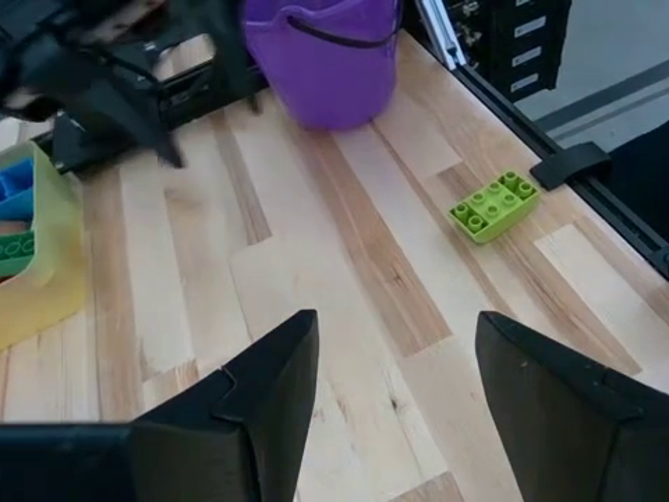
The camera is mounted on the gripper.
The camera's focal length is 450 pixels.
Prompt: Checking: how far is point column 516, row 42 from point column 88, row 285? I need it in centimetres. Just the number.
Response: 58.6

Prompt: Checking: how far is point column 9, row 282 from point column 481, row 98? I need it in centimetres. Just the number.
Response: 43.0

Prompt: Checking: how far is point column 420, row 340 from point column 449, row 342? I need it in centimetres. Just the number.
Response: 2.0

Prompt: what's the gap in depth from point column 449, row 342 to point column 481, row 98
I need it in centimetres. Just the number.
Response: 13.0

Prompt: Determine whether point column 420, row 340 is positioned at a distance of less than 50 cm from the camera.
Response: Yep.

Prompt: distance camera point column 390, row 38
I need it in centimetres. Just the number.
Response: 38.2

